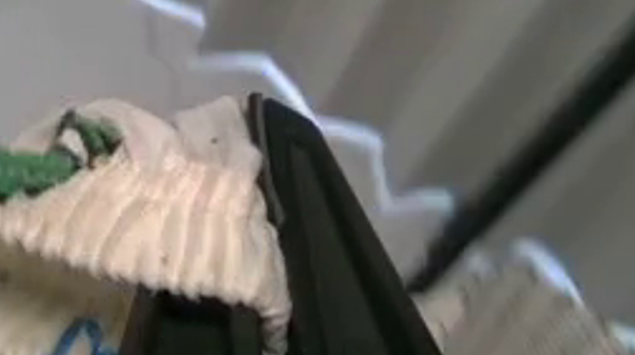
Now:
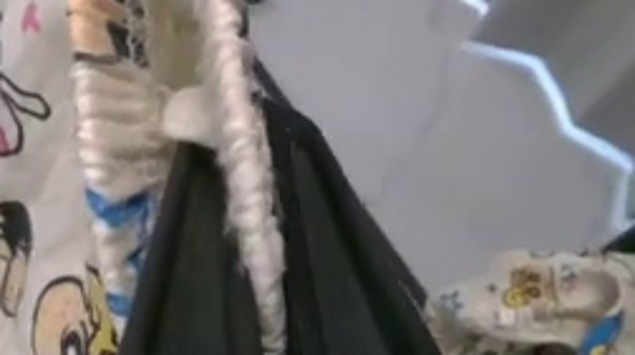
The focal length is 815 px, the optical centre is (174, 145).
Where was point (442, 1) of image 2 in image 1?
[157, 22]
